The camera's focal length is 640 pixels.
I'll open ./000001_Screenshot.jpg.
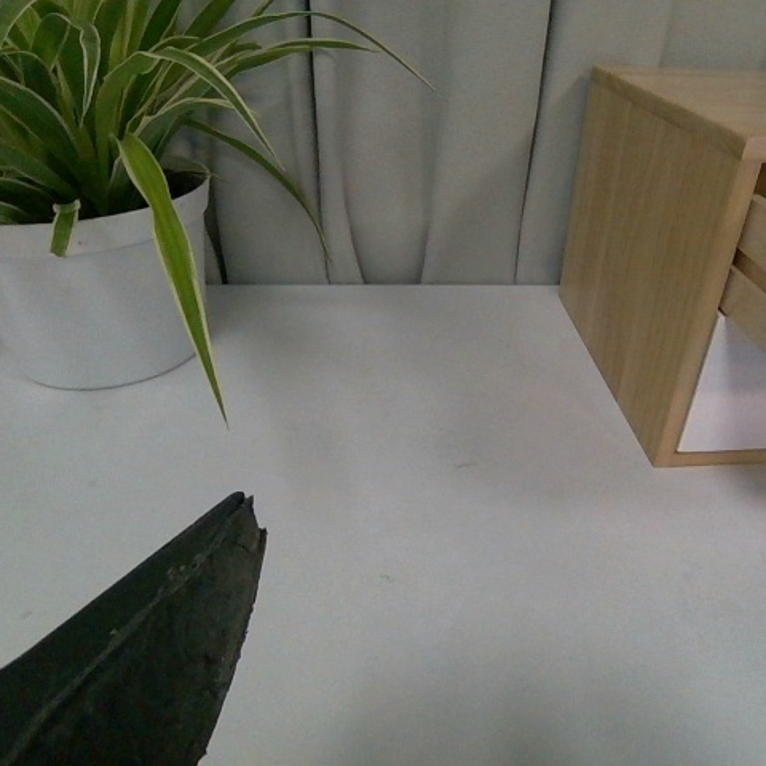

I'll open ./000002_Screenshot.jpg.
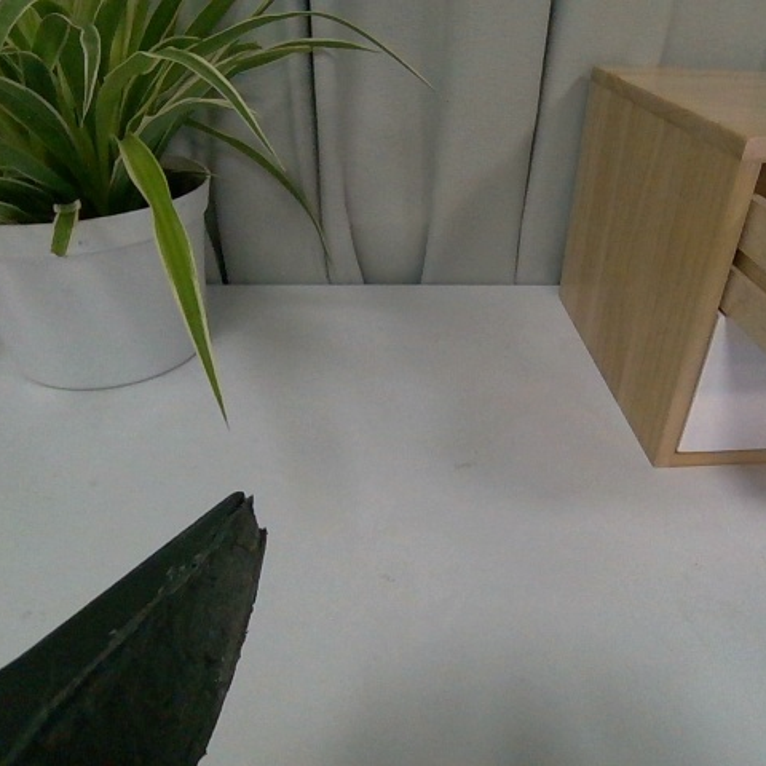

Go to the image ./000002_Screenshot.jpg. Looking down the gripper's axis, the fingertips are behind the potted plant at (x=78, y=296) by 31 centimeters.
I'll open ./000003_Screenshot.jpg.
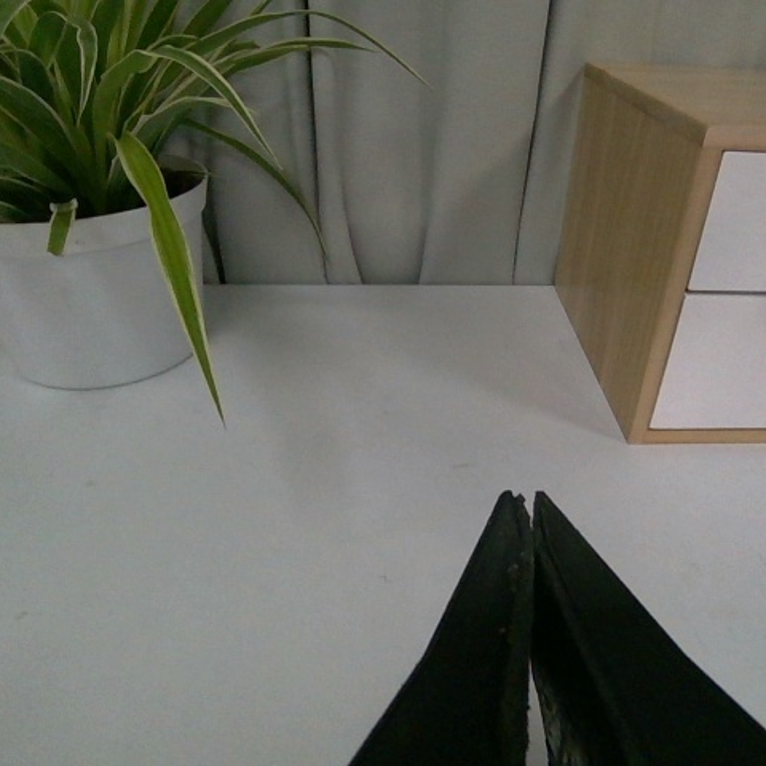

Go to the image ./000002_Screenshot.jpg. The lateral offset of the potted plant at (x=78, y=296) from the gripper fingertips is 25 centimeters to the left.
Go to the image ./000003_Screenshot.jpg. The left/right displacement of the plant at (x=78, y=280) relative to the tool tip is 25 centimeters to the left.
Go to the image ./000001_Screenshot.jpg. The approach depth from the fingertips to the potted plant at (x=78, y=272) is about 31 centimeters.
